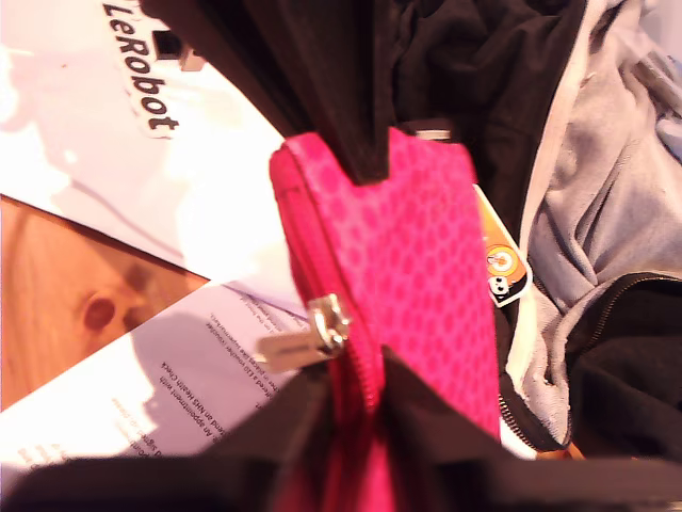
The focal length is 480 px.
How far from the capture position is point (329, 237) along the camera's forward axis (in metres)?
0.110

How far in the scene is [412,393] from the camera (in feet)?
0.330

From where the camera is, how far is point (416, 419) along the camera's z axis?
0.090 metres

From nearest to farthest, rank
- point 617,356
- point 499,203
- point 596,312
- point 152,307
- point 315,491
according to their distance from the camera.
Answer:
point 315,491, point 152,307, point 617,356, point 596,312, point 499,203

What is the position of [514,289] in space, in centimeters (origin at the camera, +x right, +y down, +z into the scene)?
(12.7, 2.4, 37.0)

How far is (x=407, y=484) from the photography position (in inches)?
3.66

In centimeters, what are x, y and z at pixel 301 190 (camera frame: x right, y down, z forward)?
(-1.1, -1.6, 11.0)

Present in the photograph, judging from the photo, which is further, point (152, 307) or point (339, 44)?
point (152, 307)

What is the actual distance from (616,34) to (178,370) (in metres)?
0.417

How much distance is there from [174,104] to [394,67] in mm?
183

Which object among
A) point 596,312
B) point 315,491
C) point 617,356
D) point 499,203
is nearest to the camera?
point 315,491

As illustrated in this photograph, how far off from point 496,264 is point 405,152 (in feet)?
0.865

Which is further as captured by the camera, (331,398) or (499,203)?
(499,203)

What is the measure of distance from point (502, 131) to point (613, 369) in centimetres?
19.8

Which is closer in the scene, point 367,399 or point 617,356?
point 367,399

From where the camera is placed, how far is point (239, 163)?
0.313m

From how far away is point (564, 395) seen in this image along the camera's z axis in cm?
32.1

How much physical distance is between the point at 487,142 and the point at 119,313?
310 millimetres

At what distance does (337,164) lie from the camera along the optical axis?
115 millimetres

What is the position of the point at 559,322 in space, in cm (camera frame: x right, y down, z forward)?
(16.0, 4.8, 36.5)

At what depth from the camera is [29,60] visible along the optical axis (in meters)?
0.270

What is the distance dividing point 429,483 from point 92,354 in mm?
175

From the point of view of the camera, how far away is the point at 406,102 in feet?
1.337
